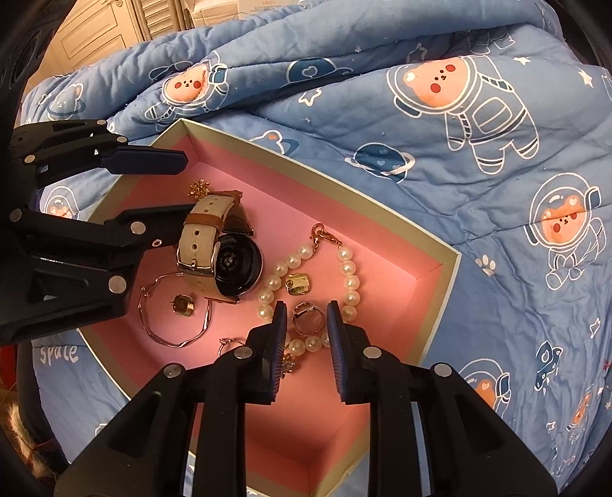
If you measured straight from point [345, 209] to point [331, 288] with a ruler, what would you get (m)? 0.049 m
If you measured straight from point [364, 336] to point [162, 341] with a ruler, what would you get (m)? 0.126 m
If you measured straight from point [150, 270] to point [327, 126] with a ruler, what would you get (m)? 0.176 m
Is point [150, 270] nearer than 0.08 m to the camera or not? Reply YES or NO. NO
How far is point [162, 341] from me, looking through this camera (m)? 0.125 m
